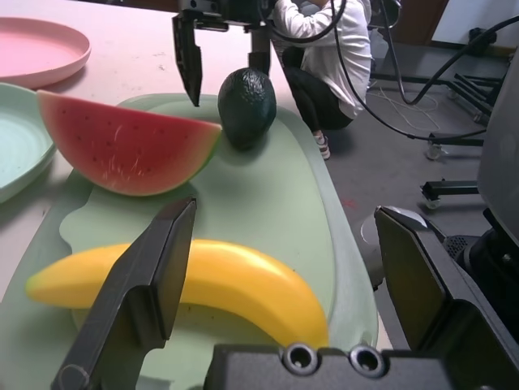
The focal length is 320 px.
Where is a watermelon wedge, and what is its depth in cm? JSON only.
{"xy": [130, 145], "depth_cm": 20.6}
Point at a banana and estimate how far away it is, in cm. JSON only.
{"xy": [202, 280], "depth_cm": 15.9}
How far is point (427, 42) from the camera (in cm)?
309.9
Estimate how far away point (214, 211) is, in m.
0.248
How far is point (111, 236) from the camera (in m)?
0.215
